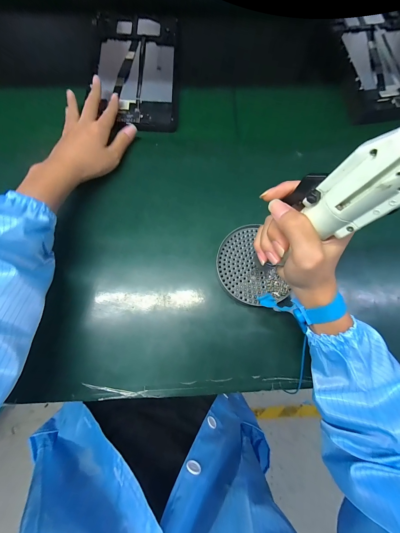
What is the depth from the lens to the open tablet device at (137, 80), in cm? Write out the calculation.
Opposite edges: (140, 15), (141, 130)
Physical size parallel to the image plane: about 20.4 cm
Apparent size = sqrt((141 - 140)^2 + (130 - 15)^2) = 115 px
Focal length: about 220 px
Depth = focal length * physical size / apparent size = 220 * 20.4 / 115 = 39.0 cm
